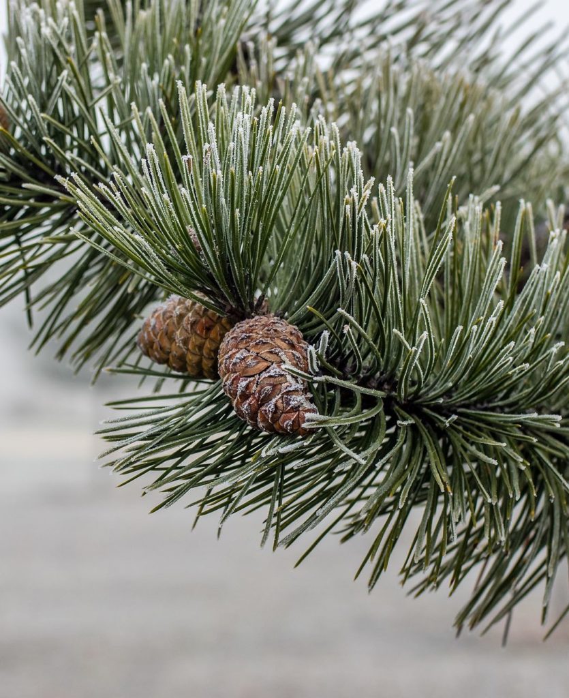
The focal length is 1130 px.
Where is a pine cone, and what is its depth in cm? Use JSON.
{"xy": [266, 375], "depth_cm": 51.6}
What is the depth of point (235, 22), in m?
0.649
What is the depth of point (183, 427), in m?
0.556
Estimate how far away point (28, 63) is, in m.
0.604
